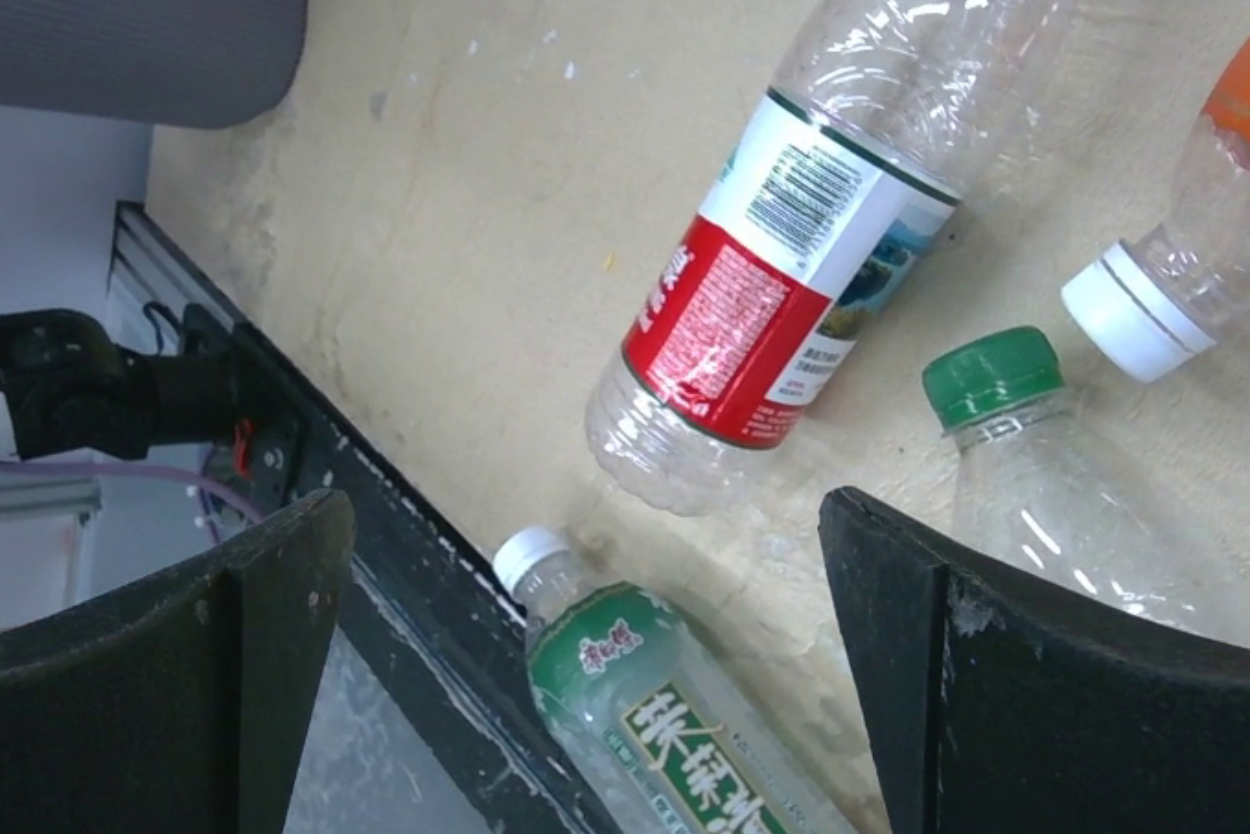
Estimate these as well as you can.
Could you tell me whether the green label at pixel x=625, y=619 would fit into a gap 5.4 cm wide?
Yes.

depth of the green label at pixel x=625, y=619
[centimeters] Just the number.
28.2

